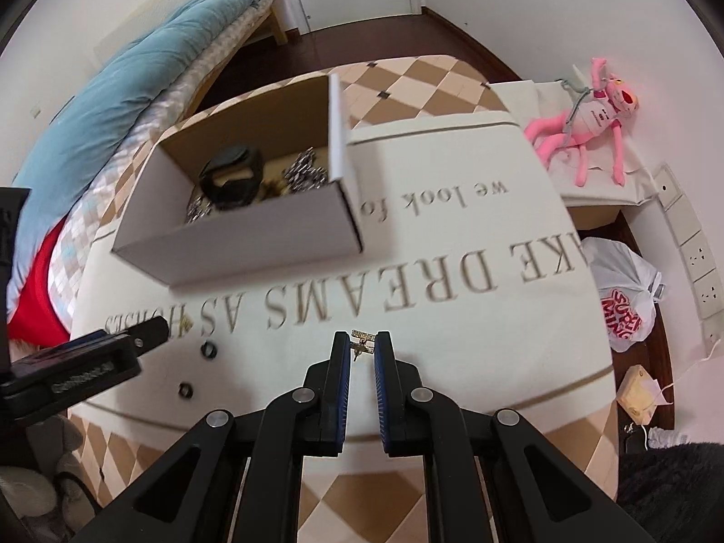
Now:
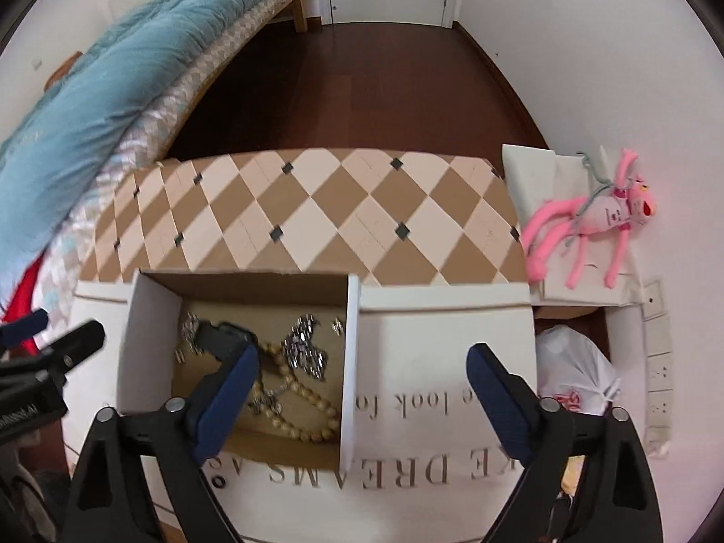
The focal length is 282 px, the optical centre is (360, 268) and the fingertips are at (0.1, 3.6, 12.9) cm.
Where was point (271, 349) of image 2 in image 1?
[273, 182]
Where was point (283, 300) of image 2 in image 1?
[282, 152]
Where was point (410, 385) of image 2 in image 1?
[416, 186]
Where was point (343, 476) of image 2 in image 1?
[358, 296]
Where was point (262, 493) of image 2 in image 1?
[259, 345]
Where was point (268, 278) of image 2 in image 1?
[265, 104]
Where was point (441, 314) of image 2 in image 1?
[431, 133]
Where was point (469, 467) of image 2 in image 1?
[515, 266]
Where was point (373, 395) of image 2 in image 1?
[379, 198]
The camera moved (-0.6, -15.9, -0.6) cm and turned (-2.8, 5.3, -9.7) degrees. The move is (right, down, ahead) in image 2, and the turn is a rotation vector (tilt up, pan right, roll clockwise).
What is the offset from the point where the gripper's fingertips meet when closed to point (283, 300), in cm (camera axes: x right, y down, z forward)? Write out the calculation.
Same point in image 1: (282, 152)
Lens distortion: too large to triangulate
Estimated depth ~ 21.9 cm
Right of the camera ~ -6.2 cm
Down from the camera ~ 2.6 cm
From the fingertips = (right, down, depth) - fingertips = (-6.2, 2.6, 21.9) - (0.1, 3.6, 12.9) = (-6.3, -1.0, 9.0) cm
Between the fingers? no
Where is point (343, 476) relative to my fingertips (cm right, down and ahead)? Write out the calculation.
Same point in image 1: (358, 296)
Lens distortion: too large to triangulate
Estimated depth ~ 17.9 cm
Right of the camera ~ -1.4 cm
Down from the camera ~ 16.6 cm
From the fingertips = (right, down, depth) - fingertips = (-1.4, 16.6, 17.9) - (0.1, 3.6, 12.9) = (-1.5, 13.0, 5.0) cm
Between the fingers? no
